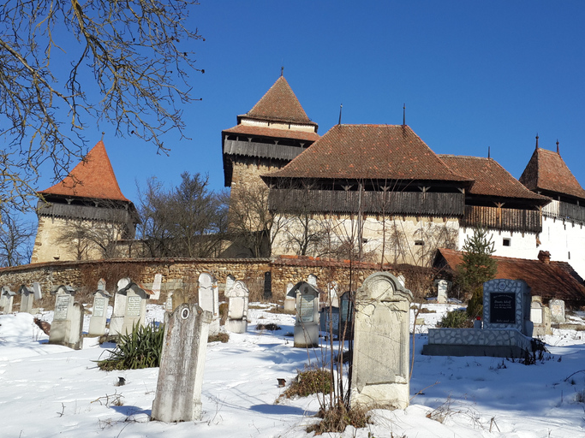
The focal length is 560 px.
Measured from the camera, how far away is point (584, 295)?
69.7 ft

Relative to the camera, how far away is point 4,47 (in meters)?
5.29

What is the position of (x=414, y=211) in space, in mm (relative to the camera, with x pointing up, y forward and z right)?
(372, 28561, 6251)

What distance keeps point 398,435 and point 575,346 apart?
7140 mm

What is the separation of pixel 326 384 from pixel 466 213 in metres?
25.6

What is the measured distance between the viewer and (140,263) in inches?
920

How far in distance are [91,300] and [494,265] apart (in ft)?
45.3

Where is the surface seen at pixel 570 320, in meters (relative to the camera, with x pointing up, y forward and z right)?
(-3.11, 17.14, 8.50)

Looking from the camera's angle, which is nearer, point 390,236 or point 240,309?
point 240,309

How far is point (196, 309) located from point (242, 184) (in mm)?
31504

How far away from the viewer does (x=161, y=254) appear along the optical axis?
30437 millimetres

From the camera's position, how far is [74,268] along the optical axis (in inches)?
988

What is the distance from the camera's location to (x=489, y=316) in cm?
1152

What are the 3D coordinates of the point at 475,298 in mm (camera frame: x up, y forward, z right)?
(-2052, 14503, 4749)

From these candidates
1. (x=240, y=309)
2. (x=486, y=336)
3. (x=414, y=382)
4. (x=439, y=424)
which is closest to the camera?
(x=439, y=424)

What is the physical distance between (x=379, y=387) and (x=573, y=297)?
18391 mm

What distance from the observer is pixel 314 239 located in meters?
27.1

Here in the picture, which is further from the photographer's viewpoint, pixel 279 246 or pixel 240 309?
pixel 279 246

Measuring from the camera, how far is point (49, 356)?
31.3 feet

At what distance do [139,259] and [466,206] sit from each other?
17.3m

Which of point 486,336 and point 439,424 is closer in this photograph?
point 439,424

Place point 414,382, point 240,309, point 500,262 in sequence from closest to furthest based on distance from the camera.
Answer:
point 414,382 < point 240,309 < point 500,262

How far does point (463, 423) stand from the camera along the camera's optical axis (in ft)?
16.7
